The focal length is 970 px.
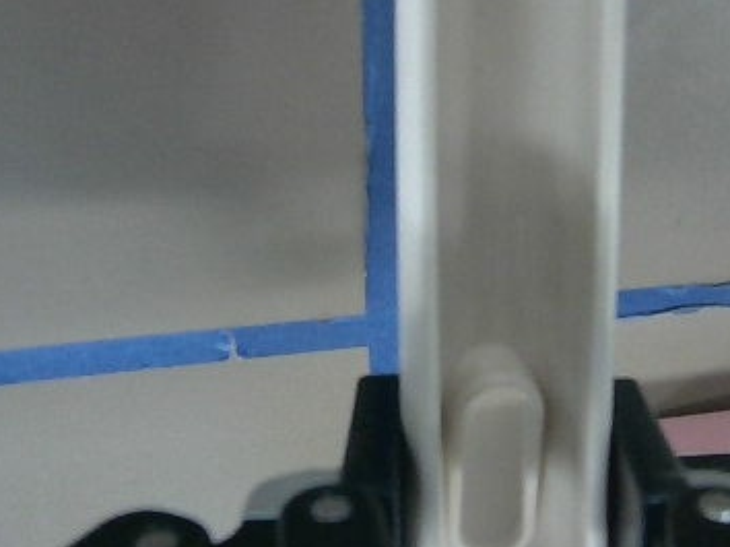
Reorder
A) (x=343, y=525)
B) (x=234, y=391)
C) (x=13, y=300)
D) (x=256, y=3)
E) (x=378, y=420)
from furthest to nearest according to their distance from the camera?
(x=234, y=391), (x=13, y=300), (x=256, y=3), (x=378, y=420), (x=343, y=525)

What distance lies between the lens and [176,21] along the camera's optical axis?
199 millimetres

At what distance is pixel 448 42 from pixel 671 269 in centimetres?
13.1

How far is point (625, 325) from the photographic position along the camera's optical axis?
0.830 ft

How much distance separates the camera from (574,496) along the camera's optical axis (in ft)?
0.481

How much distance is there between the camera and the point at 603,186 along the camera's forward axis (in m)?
0.142

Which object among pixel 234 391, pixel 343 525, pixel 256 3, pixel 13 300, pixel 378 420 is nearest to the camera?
pixel 343 525

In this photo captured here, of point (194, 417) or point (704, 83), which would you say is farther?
point (194, 417)

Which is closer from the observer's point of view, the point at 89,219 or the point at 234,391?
the point at 89,219

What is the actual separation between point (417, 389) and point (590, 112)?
0.049 meters

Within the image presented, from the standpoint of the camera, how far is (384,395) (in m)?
0.148

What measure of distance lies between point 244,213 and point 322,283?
0.026 metres

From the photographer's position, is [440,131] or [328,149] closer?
[440,131]

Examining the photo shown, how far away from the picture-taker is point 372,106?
0.701ft

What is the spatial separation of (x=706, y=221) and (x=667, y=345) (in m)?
0.037

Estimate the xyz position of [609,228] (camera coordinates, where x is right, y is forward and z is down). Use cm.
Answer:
(3.7, 14.3, -0.7)

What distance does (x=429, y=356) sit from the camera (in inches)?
5.68

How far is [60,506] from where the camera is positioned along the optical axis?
0.251 m

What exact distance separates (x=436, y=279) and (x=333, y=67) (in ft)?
0.265

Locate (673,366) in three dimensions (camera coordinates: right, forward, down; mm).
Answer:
(85, 262, 26)

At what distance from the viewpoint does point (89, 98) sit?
0.668ft

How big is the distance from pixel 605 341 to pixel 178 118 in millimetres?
108

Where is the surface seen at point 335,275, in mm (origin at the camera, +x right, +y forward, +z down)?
(-7, 232, 0)
